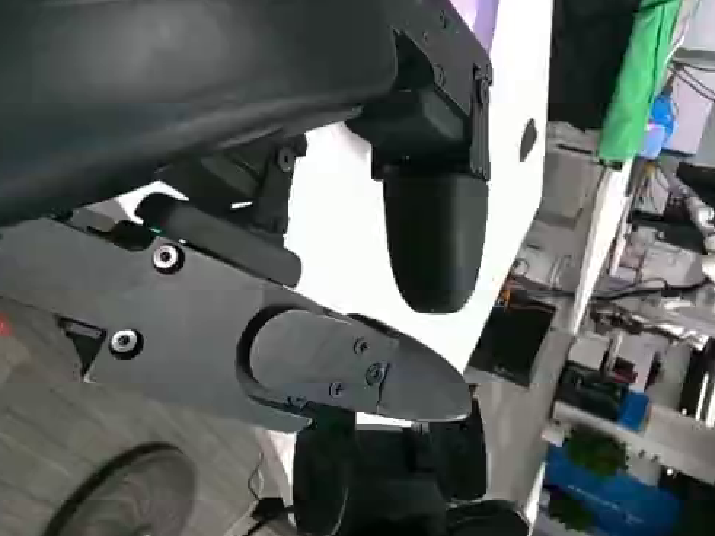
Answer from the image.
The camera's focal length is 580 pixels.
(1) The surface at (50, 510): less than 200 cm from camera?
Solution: yes
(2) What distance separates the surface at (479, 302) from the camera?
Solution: It's 73.7 cm away.
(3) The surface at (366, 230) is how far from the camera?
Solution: 39.8 cm, roughly.
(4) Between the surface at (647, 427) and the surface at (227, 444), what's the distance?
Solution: roughly 430.5 cm
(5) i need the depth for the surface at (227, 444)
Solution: That's 144.1 cm.
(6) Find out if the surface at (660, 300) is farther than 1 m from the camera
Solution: yes
